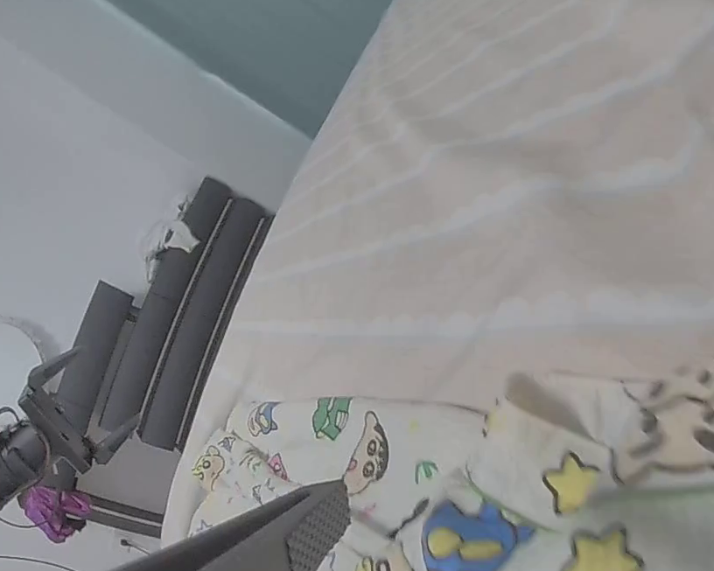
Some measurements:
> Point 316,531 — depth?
9.3 centimetres
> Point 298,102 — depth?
229.5 centimetres
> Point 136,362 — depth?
201.3 centimetres
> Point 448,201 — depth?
33.1 centimetres
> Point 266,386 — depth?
51.6 centimetres
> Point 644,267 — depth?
15.3 centimetres
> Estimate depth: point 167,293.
211.3 centimetres
